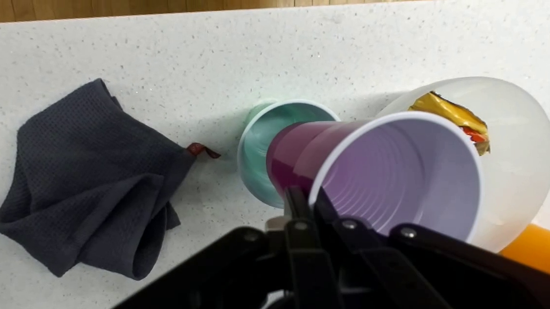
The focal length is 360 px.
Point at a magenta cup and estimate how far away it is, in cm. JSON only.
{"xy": [392, 164], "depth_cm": 21.2}
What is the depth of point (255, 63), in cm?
37.6
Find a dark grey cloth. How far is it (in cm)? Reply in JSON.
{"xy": [86, 211], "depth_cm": 36.7}
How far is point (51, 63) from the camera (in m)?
0.359
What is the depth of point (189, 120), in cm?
38.8
